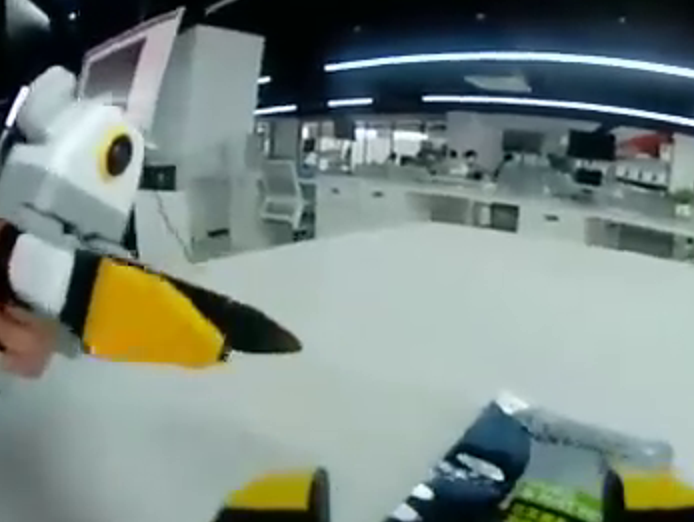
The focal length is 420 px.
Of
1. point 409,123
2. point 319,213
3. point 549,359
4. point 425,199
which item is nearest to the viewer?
point 549,359

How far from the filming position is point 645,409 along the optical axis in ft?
0.75

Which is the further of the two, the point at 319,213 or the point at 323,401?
the point at 319,213

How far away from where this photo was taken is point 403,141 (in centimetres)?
500.2

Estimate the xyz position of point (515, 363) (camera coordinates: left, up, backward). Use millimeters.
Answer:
(-135, -84, -316)

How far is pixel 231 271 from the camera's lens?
60.8cm

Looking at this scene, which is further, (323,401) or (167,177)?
(167,177)

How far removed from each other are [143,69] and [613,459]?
0.85 m

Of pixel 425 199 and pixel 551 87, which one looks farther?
pixel 551 87

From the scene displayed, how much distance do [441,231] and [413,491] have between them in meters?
0.90

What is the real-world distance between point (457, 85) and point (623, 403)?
5.04m

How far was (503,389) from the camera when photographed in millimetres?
277

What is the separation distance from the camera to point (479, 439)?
0.21m

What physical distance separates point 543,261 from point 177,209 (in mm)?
1957

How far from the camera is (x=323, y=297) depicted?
1.622ft

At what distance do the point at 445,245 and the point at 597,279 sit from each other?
0.32 m

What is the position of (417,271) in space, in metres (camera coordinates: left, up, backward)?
(-0.103, -0.015, -0.614)

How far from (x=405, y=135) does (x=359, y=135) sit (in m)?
0.59

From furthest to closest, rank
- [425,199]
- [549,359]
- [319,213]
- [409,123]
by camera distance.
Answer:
[409,123] > [319,213] > [425,199] > [549,359]

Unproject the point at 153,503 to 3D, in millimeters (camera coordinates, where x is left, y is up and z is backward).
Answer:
(107, -114, -171)

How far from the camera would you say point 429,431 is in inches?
9.23

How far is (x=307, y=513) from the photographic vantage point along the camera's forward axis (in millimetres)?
86

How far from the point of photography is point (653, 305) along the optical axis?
18.15 inches
